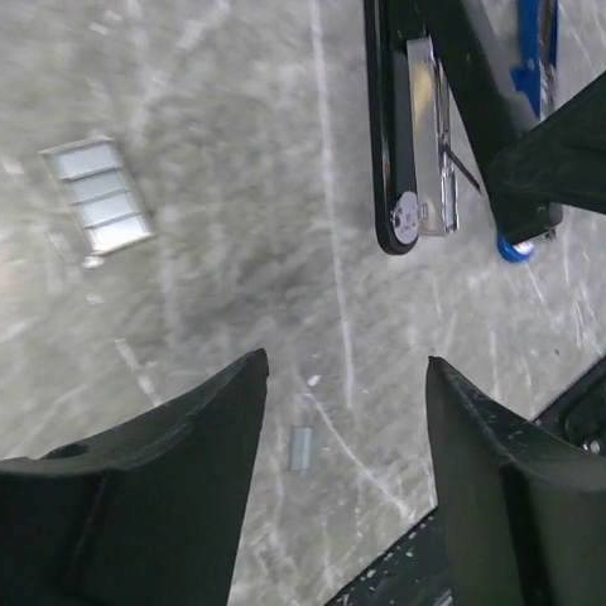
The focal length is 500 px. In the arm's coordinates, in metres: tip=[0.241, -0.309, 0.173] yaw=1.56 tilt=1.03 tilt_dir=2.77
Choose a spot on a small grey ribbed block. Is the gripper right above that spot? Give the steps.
Small grey ribbed block: pixel (301, 434)
Spot straight below the gripper: (220, 346)
Error right in the picture ≈ 0.052 m
Error up in the picture ≈ -0.056 m
Picture right, in the arm's axes = (cos(yaw), sin(yaw)) = (cos(1.56), sin(1.56)) = (0.011, 1.000)
Picture up, in the arm's axes = (-sin(yaw), cos(yaw)) = (-1.000, 0.011)
Move = error right × picture right + error up × picture up = 0.052 × (0.011, 1.000) + (-0.056) × (-1.000, 0.011) = (0.057, 0.051) m
New position = tip + move = (0.241, -0.309) + (0.057, 0.051) = (0.298, -0.258) m
Length of the move = √(0.057² + 0.051²) = 0.076 m
Lined up (within 0.02 m)? 0.076 ≥ 0.02, so no
